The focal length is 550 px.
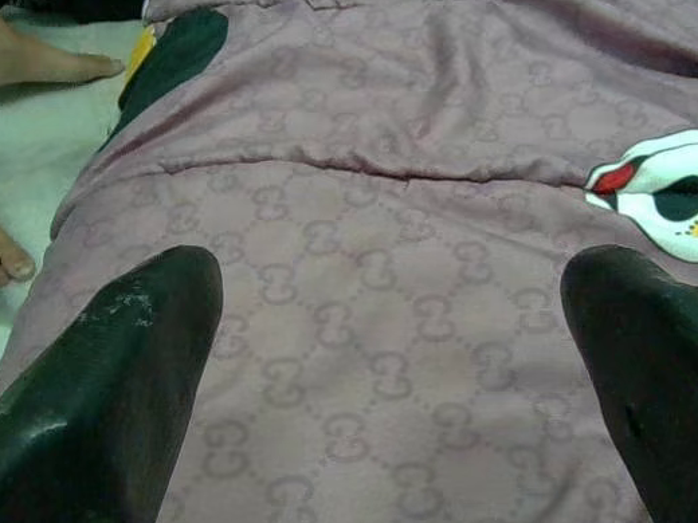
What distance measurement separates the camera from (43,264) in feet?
0.726

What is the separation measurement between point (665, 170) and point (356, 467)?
0.177m

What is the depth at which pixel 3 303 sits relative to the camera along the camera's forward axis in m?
0.667

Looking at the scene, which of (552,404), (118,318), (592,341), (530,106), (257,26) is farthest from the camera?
(257,26)

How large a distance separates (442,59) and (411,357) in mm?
166

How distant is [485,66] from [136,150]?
0.171 m

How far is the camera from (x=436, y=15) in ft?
0.948

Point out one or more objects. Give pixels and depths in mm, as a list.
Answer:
- blanket [385, 187]: 216 mm

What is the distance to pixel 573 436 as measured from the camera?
15.9 cm

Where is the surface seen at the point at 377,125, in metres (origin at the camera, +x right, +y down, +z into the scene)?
(0.013, -0.061, 0.239)

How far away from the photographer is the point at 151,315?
0.235 ft

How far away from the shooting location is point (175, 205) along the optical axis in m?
0.209

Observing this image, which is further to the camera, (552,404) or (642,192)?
(642,192)

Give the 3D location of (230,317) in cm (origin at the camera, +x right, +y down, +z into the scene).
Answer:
(-3.8, 1.8, 17.7)

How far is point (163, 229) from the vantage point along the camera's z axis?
202 mm

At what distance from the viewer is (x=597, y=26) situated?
11.86 inches

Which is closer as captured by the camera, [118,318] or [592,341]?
[118,318]

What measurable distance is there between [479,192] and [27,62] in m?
0.843
